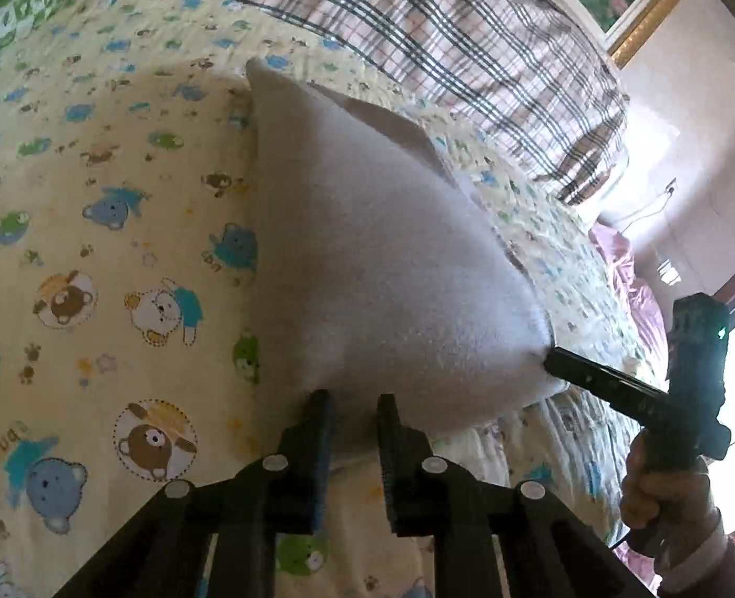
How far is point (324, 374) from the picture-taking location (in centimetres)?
12.3

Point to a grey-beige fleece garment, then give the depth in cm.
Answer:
(375, 281), 14.9 cm

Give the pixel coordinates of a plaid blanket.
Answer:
(466,45)

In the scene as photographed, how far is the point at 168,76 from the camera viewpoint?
223mm

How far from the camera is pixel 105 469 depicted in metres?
0.072

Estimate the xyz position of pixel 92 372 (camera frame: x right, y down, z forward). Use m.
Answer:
(-0.104, 0.026, 0.087)

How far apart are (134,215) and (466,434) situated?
0.223 meters

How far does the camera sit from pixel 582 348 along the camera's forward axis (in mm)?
314

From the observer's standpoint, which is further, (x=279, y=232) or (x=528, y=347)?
(x=528, y=347)

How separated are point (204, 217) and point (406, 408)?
145mm

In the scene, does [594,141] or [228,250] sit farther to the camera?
[594,141]

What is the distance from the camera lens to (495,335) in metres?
0.180

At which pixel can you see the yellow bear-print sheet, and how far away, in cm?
(98, 228), 12.0 cm

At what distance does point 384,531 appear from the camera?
112 millimetres

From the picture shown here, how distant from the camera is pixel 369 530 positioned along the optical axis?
110 mm

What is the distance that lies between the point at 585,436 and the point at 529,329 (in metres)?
0.121

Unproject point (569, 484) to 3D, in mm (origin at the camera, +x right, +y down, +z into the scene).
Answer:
(156, 136, 182)

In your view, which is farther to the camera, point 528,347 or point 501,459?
point 528,347

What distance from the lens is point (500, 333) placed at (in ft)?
0.607

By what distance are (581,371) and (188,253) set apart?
0.874 ft
